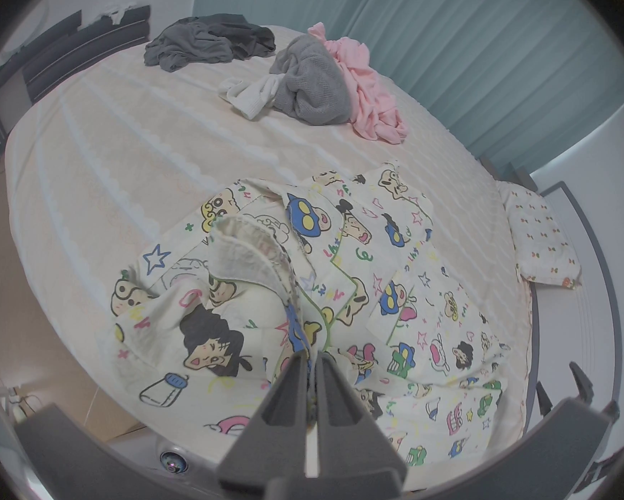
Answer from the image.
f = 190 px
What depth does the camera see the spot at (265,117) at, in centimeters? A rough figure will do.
Approximately 25 cm.
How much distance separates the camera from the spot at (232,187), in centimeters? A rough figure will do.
18 cm from the camera.
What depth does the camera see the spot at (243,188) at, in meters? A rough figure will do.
Looks like 0.19 m.
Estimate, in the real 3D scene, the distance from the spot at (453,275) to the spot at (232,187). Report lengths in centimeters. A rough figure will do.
Roughly 37 cm in a straight line.
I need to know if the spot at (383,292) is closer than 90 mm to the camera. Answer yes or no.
No.
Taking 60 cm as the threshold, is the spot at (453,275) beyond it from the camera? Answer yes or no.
No.
